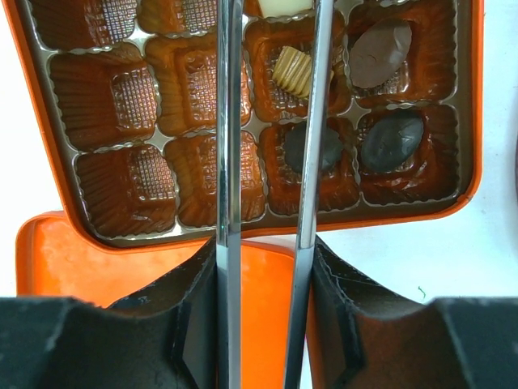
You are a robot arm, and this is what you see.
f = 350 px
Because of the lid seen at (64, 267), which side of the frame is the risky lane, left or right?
left
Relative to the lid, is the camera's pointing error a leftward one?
no
